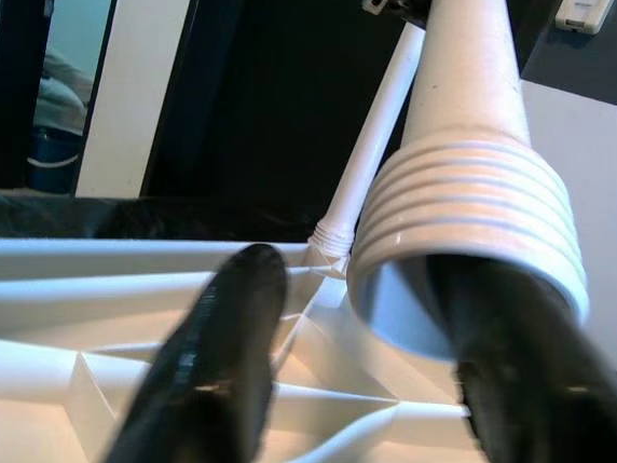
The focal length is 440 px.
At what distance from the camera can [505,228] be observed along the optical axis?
2.89 inches

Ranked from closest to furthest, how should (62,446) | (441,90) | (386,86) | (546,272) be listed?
1. (546,272)
2. (441,90)
3. (62,446)
4. (386,86)

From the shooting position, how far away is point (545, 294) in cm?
6.7

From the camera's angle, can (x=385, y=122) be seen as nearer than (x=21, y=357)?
No

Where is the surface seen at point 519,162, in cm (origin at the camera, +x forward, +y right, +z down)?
(8.3, 4.1, -1.3)

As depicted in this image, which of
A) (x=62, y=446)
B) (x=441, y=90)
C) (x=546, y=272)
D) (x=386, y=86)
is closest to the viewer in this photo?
(x=546, y=272)

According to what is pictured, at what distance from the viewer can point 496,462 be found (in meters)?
0.072

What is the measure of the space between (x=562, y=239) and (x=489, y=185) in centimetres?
1.6

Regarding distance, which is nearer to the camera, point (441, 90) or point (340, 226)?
point (441, 90)

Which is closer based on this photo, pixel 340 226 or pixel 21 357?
pixel 21 357

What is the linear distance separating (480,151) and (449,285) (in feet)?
0.088

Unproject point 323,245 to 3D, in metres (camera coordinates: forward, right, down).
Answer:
(0.570, 0.019, 0.018)

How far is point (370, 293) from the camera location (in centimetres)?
9.5

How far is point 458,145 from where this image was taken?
0.283ft

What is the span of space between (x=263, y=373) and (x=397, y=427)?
25.4 centimetres

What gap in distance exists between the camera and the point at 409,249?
0.076 meters

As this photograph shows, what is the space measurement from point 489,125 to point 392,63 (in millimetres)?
411

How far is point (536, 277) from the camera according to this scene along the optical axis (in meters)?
0.071

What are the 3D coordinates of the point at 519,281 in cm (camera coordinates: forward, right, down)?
(6.9, 3.4, 0.8)

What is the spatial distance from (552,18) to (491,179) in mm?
689

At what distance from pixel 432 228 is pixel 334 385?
0.261 meters

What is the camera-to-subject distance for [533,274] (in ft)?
0.234

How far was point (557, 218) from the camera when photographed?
0.254 feet
